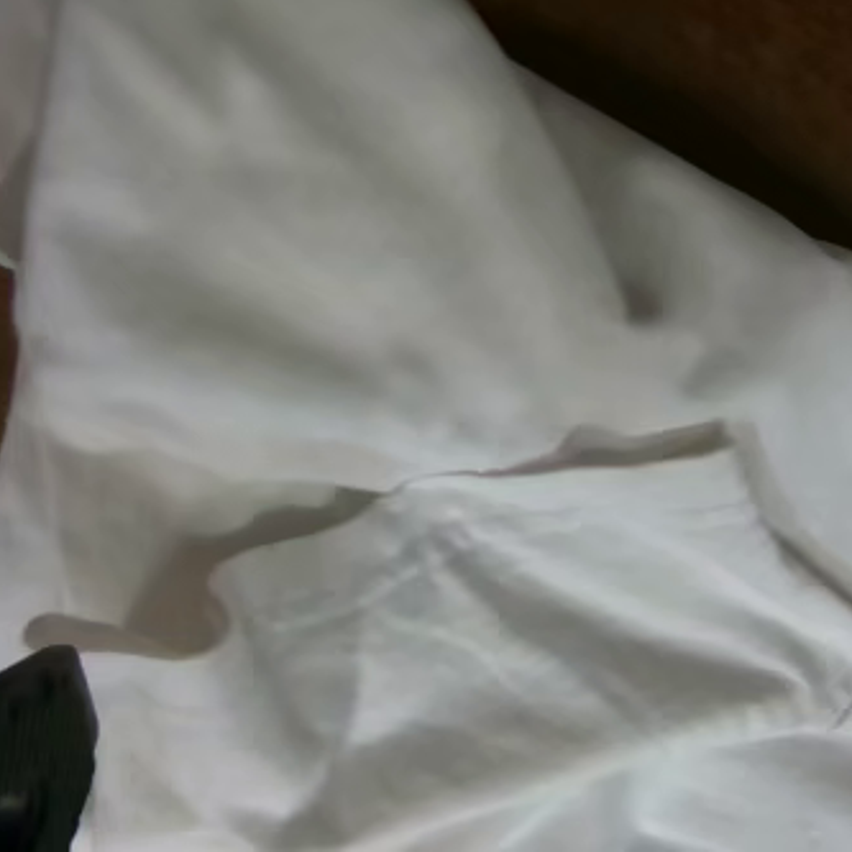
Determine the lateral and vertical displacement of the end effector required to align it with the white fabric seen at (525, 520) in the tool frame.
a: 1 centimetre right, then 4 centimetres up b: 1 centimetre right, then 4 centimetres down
b: 1 centimetre right, then 4 centimetres down
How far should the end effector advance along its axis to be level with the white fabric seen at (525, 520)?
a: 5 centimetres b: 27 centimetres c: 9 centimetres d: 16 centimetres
c: 9 centimetres
